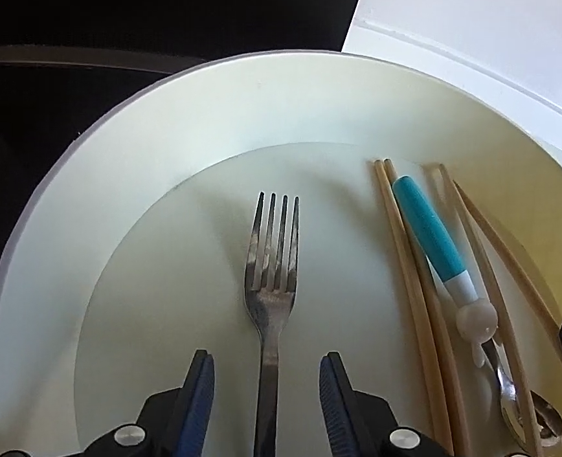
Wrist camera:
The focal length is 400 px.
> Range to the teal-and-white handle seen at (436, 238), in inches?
7.0 inches
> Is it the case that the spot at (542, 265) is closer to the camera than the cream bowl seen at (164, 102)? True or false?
false
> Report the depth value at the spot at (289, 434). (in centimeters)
13.5 centimeters
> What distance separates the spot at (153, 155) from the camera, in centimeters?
16.4 centimeters
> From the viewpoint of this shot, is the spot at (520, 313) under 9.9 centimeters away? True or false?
false
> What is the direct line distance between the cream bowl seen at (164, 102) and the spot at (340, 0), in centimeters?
16.0 centimeters
